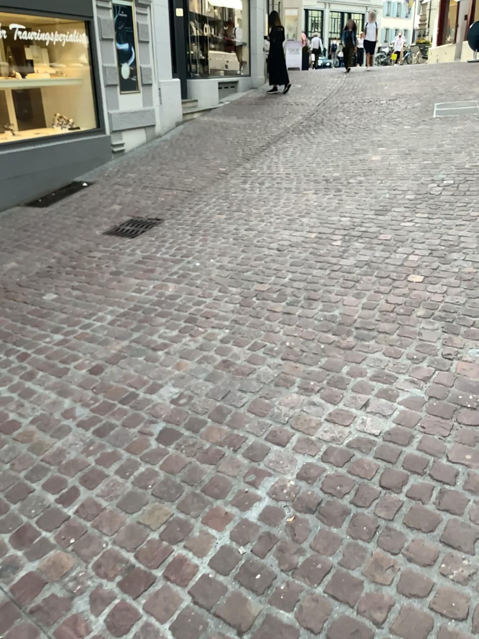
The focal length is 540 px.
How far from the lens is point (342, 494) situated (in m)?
1.82

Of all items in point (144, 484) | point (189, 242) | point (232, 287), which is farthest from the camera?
point (189, 242)

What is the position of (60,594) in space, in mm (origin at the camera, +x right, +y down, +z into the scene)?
(-539, 850, 1619)

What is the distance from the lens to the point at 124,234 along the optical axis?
485 centimetres

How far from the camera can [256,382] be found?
2.48m

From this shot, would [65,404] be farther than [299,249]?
No

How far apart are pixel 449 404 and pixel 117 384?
1.50 metres

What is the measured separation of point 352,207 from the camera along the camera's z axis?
4.66 m

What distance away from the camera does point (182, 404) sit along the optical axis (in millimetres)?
2383

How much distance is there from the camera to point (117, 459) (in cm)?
210

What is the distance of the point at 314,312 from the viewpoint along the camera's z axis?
306 centimetres

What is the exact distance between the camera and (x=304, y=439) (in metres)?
2.09

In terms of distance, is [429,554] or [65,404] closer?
[429,554]

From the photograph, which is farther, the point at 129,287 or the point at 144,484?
the point at 129,287

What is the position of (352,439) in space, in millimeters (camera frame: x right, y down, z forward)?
(434, 486, 2055)

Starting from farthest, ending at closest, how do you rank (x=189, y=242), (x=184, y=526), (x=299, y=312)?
(x=189, y=242) > (x=299, y=312) > (x=184, y=526)

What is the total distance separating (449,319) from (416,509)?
1380 millimetres

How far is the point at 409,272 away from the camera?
11.2ft

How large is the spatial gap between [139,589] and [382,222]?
339 cm

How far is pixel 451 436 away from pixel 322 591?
2.67 feet

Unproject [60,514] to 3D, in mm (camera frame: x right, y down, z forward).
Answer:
(-631, 712, 1893)

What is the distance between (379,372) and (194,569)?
1240 mm

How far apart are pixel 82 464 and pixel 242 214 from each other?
3.18 m
